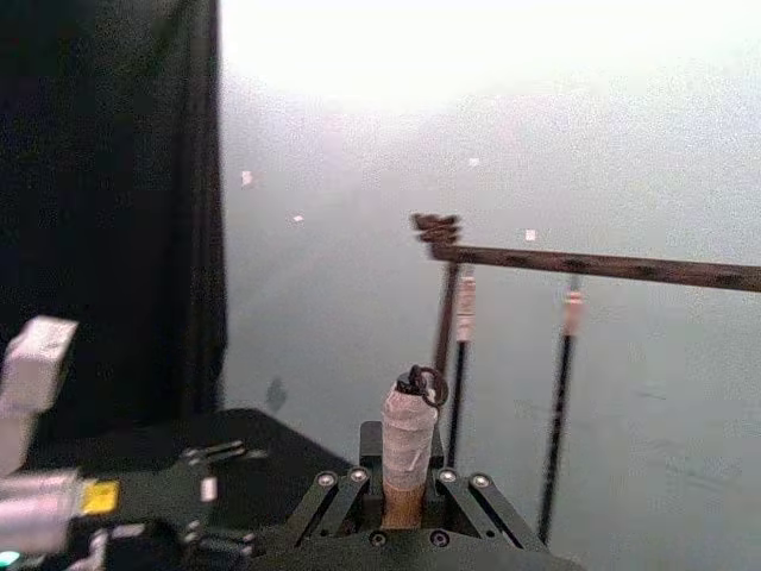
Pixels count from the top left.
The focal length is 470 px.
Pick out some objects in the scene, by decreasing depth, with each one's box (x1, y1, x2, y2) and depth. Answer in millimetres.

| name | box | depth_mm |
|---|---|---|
| black curtain | [0, 0, 226, 443] | 883 |
| black hanging brush | [447, 266, 476, 468] | 363 |
| black hanging brush | [537, 275, 583, 544] | 302 |

